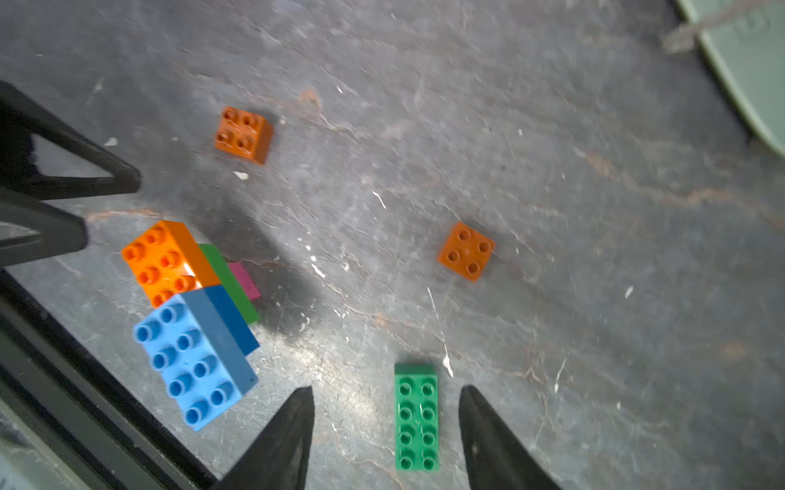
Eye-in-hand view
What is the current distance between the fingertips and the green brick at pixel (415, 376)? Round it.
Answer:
11 cm
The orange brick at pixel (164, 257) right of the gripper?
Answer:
No
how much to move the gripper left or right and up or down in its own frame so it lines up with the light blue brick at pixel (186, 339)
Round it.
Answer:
Left by 11 cm; down by 2 cm
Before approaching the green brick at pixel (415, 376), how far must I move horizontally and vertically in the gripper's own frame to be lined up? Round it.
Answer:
Right by 2 cm; down by 8 cm
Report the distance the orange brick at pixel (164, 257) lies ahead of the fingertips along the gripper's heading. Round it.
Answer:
8 cm
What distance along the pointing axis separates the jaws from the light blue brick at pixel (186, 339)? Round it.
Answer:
5 cm
